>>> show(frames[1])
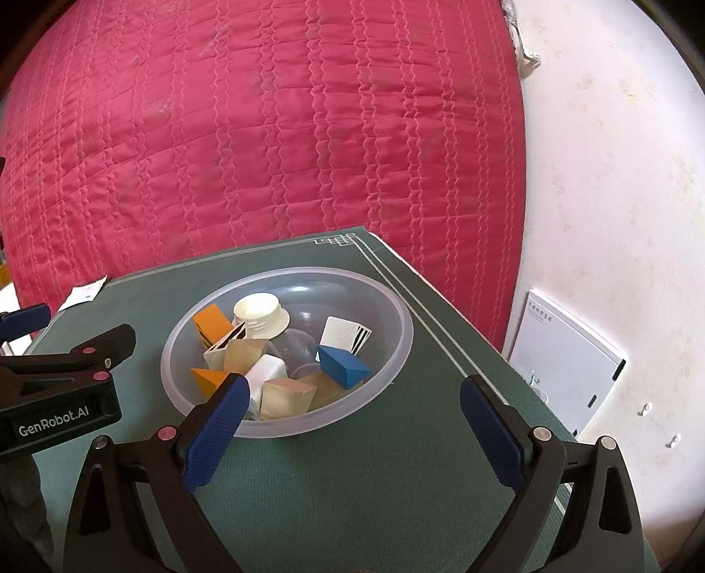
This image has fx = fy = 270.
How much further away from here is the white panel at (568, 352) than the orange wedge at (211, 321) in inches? 13.7 in
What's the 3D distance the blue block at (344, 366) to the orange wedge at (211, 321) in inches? 5.7 in
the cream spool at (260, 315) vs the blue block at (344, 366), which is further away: the cream spool
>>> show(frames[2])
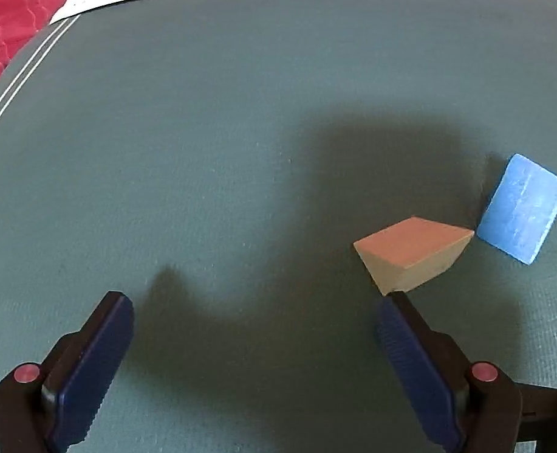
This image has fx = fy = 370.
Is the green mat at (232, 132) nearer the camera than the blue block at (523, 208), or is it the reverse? the blue block
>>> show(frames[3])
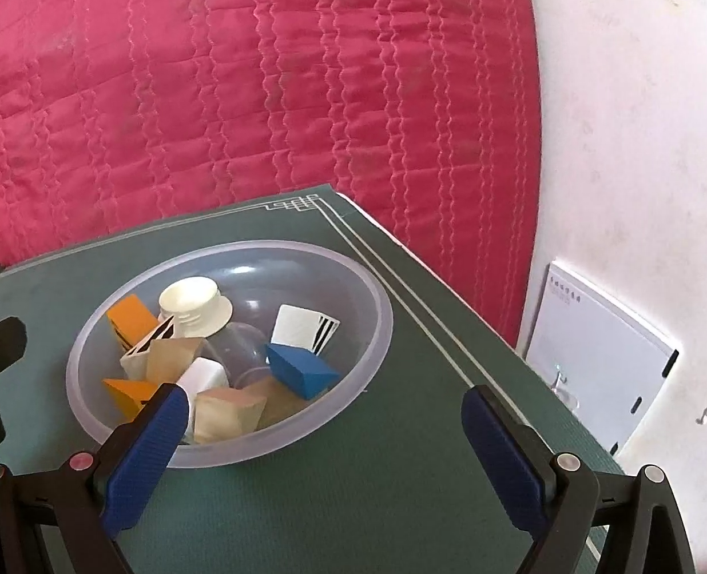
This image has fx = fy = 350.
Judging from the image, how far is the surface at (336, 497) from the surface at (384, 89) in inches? 22.7 in
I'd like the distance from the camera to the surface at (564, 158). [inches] 25.4 in
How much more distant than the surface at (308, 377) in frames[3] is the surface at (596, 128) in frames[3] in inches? 14.4 in
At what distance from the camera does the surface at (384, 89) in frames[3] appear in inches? 20.7 in
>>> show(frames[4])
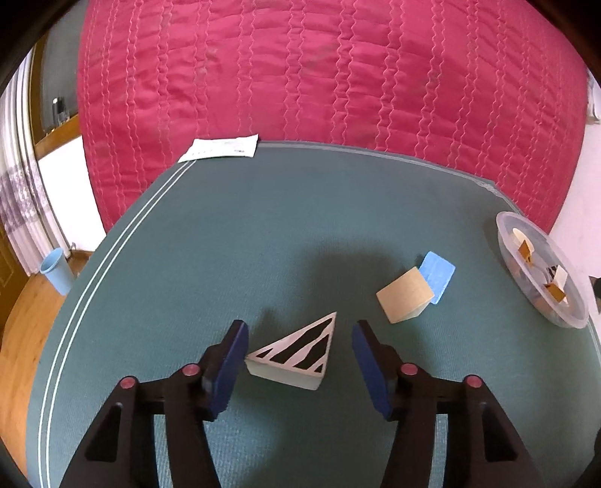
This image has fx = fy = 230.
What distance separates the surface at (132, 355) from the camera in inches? 4.7 in
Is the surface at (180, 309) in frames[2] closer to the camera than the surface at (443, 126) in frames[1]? yes
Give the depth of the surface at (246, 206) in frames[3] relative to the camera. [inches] 20.4 in
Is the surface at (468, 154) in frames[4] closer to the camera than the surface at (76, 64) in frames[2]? no
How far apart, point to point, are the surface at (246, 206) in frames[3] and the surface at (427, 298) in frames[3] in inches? 13.6 in
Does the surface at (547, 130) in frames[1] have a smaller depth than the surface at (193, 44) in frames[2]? no
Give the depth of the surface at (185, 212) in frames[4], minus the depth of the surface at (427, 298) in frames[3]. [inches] -1.9 in
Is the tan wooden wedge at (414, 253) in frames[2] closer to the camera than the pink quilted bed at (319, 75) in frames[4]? yes
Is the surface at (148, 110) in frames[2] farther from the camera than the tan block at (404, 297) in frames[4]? yes
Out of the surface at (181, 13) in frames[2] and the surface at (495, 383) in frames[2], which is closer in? the surface at (495, 383) in frames[2]
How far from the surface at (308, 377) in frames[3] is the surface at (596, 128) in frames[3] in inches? 29.0 in
